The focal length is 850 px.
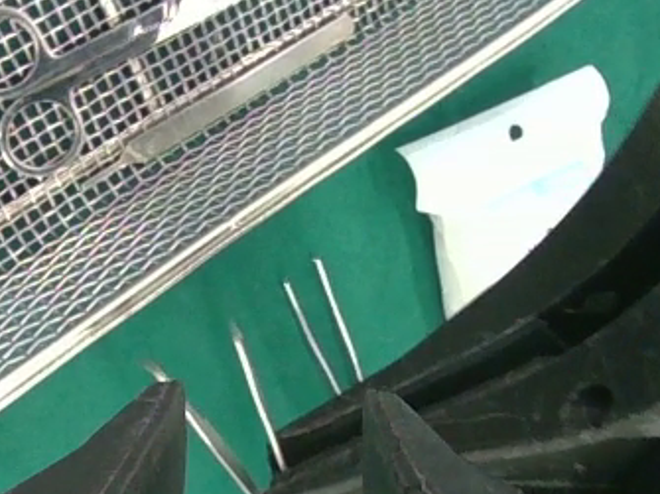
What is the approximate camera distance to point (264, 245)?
33.7 centimetres

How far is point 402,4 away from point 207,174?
0.401ft

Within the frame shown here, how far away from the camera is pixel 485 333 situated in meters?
0.17

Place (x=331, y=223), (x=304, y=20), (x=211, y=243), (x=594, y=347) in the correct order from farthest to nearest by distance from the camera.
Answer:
1. (x=331, y=223)
2. (x=304, y=20)
3. (x=211, y=243)
4. (x=594, y=347)

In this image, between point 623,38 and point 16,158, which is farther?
point 623,38

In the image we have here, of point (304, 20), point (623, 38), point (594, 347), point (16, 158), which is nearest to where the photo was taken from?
point (594, 347)

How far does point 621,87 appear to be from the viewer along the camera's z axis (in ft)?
1.51

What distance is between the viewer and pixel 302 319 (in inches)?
13.94

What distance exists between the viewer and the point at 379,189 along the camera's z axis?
370 mm

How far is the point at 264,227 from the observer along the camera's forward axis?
0.34 m

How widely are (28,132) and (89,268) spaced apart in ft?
0.16

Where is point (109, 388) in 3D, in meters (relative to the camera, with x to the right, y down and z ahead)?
(-0.081, 0.052, 0.307)

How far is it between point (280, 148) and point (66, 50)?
0.246 ft

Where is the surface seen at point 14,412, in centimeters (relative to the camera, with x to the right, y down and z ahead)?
(-10.9, 5.7, 28.5)

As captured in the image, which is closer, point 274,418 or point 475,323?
point 475,323

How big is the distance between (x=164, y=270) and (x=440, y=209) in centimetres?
16.1

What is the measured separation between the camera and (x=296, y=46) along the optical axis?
1.049 feet

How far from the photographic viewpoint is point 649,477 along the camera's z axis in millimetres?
162

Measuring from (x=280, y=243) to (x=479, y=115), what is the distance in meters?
0.10

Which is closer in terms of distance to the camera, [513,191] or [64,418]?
[64,418]

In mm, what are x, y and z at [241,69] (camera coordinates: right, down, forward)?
(-33, -64, 311)

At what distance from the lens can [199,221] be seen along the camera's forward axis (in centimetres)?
25.8

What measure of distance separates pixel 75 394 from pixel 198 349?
51mm
